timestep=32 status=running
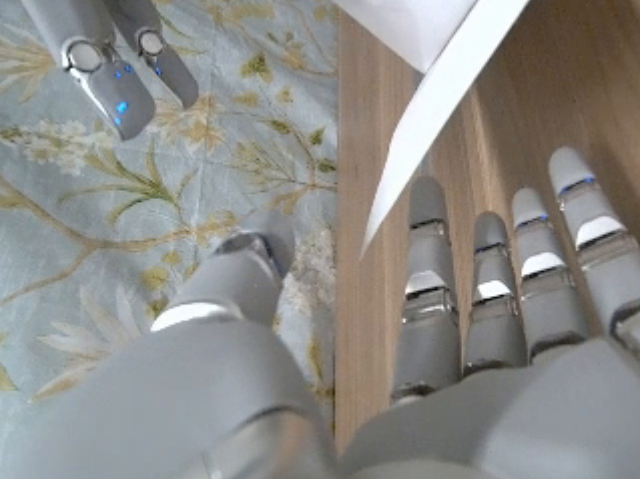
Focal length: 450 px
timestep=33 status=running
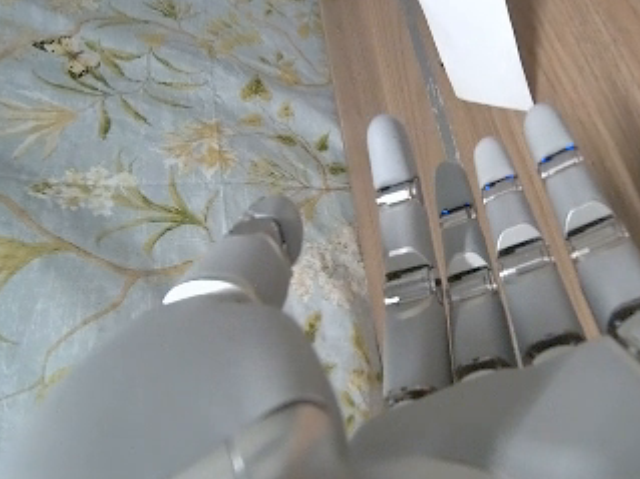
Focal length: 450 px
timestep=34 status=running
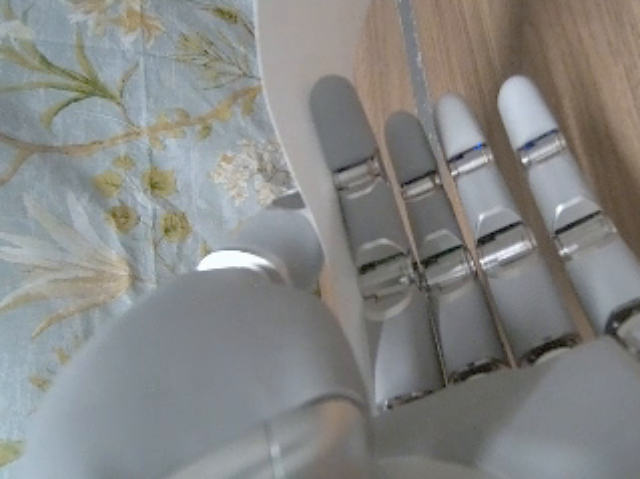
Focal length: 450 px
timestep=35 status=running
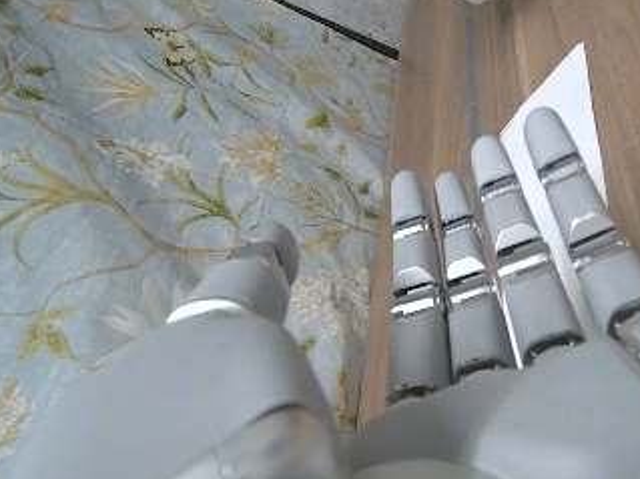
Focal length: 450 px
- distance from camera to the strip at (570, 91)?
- Approximately 0.301 m.
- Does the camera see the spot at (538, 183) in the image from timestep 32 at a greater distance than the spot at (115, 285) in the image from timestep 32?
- Nope.
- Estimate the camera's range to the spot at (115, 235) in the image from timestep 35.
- Approximately 0.548 m.
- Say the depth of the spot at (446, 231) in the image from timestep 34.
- Approximately 0.120 m.
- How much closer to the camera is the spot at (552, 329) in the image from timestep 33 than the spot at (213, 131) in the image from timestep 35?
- 0.609 m.
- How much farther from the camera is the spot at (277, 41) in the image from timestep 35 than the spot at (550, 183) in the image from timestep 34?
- 0.757 m.
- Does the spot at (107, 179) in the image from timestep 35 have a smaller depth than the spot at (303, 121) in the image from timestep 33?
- Yep.
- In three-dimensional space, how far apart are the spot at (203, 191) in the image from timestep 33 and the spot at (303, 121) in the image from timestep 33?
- Approximately 0.191 m.
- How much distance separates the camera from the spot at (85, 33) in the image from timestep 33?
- Approximately 0.756 m.
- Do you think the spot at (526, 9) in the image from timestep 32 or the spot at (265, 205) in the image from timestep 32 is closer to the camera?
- The spot at (526, 9) in the image from timestep 32.
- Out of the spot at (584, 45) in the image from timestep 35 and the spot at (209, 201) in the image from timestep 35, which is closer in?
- The spot at (584, 45) in the image from timestep 35.
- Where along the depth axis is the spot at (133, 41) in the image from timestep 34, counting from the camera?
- Approximately 0.576 m.
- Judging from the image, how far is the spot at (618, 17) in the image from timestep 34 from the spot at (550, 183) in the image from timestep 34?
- Approximately 0.113 m.
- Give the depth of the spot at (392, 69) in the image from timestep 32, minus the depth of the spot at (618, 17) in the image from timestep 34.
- 0.308 m.
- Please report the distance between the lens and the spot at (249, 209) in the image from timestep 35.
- Approximately 0.641 m.
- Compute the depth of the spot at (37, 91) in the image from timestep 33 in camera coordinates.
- Approximately 0.686 m.
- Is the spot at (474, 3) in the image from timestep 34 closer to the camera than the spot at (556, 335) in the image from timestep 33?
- Nope.
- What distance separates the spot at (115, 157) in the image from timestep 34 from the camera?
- Approximately 0.513 m.
